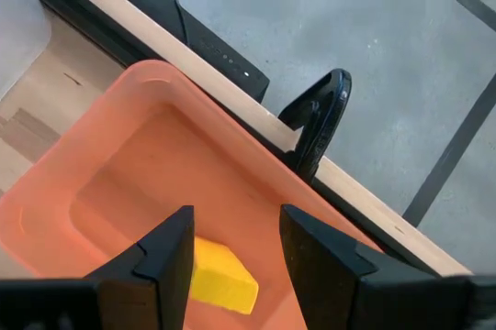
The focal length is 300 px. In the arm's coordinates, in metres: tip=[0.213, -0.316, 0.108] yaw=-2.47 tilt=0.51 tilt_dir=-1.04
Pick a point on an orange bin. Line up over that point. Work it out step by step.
Orange bin: at (154, 155)
Going straight down, the gripper lands at: (213, 212)
Gap right in the image ≈ -0.045 m
Gap up in the image ≈ 0.042 m
Image right, in the arm's axes = (cos(yaw), sin(yaw)) = (cos(-2.47), sin(-2.47)) = (-0.783, -0.622)
Image up, in the arm's axes = (-sin(yaw), cos(yaw)) = (0.622, -0.783)
Move = gap right * image right + gap up * image up = -0.045 * (-0.783, -0.622) + 0.042 * (0.622, -0.783) = (0.061, -0.005) m
Goal = tip + move = (0.213, -0.316) + (0.061, -0.005) = (0.274, -0.321) m
Length of the move = sqrt(0.061^2 + (-0.005)^2) = 0.061 m
Lined up to begin with (within 0.02 m)? 0.061 >= 0.02, so no
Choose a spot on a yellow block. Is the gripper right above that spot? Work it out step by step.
Yellow block: at (223, 284)
Going straight down, the gripper lands at: (213, 212)
Gap right in the image ≈ -0.004 m
Gap up in the image ≈ -0.030 m
Image right, in the arm's axes = (cos(yaw), sin(yaw)) = (cos(-2.47), sin(-2.47)) = (-0.783, -0.622)
Image up, in the arm's axes = (-sin(yaw), cos(yaw)) = (0.622, -0.783)
Move = gap right * image right + gap up * image up = -0.004 * (-0.783, -0.622) + (-0.030) * (0.622, -0.783) = (-0.016, 0.026) m
Goal = tip + move = (0.213, -0.316) + (-0.016, 0.026) = (0.197, -0.290) m
Length of the move = sqrt((-0.016)^2 + 0.026^2) = 0.031 m
Lined up (within 0.02 m)? 0.031 >= 0.02, so no
